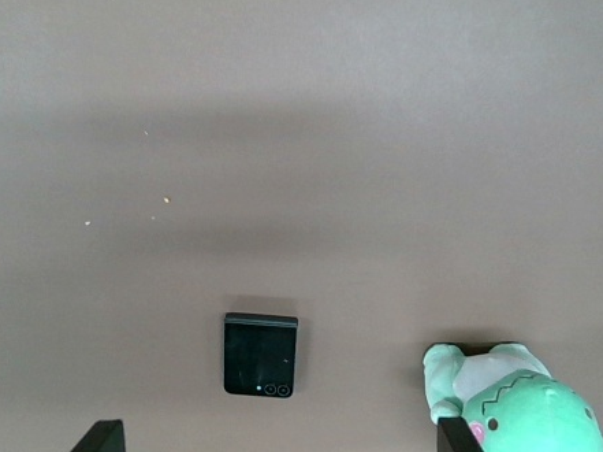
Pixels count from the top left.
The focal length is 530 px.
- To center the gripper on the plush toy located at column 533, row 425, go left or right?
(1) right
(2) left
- (1)
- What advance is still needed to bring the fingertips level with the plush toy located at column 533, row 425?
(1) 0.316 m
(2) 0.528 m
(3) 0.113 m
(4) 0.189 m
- (4)
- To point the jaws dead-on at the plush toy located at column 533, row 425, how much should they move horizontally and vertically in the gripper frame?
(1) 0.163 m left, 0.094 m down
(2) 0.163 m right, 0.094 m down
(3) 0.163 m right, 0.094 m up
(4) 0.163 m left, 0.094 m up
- (2)
